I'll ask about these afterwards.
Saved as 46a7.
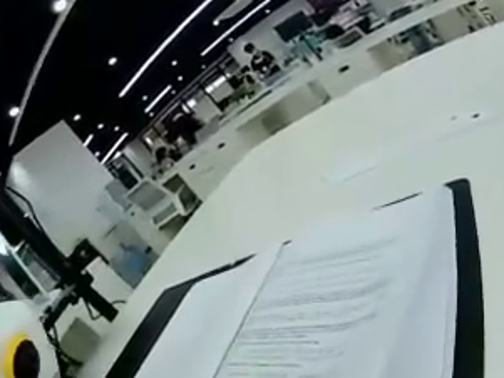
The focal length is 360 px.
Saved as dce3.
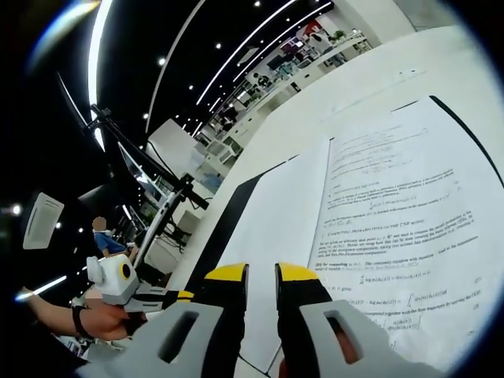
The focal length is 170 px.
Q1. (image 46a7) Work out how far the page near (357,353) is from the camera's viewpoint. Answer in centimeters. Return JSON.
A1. {"value_cm": 18.2}

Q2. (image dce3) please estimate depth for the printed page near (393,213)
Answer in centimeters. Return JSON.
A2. {"value_cm": 9.6}

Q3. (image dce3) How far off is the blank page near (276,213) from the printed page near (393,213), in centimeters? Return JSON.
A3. {"value_cm": 15.8}

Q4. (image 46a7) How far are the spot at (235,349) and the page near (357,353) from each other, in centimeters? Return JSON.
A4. {"value_cm": 12.3}

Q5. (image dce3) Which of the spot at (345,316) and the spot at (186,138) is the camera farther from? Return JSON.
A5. {"value": "spot at (186,138)"}

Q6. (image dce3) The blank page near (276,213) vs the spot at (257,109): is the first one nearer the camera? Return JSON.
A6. {"value": true}

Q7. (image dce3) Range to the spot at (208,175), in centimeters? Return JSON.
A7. {"value_cm": 411.2}

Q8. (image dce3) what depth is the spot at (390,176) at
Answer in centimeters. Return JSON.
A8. {"value_cm": 11.6}

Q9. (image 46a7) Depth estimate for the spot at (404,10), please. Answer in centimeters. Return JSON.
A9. {"value_cm": 367.2}

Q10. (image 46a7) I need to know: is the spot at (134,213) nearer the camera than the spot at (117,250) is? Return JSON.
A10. {"value": true}

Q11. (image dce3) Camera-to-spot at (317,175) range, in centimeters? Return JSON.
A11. {"value_cm": 20.7}

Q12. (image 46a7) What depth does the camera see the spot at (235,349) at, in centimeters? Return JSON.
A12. {"value_cm": 27.0}

